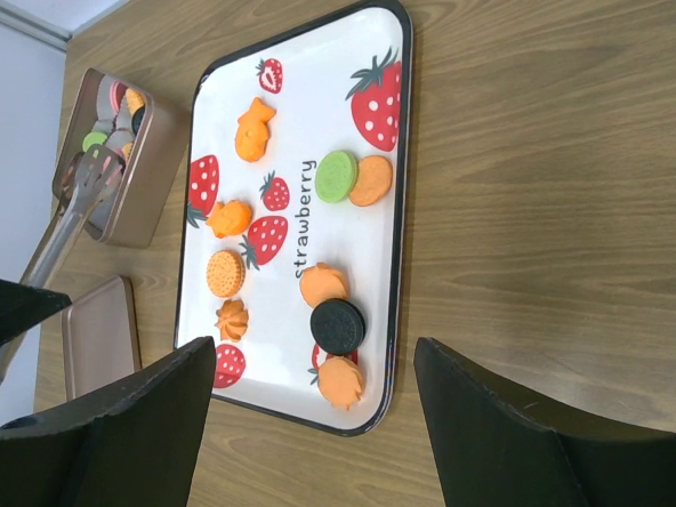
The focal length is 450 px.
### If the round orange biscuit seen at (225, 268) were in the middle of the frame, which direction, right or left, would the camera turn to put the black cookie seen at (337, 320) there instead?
Right.

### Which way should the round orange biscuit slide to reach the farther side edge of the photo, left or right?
Right.

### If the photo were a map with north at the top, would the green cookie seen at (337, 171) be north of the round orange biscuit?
Yes.

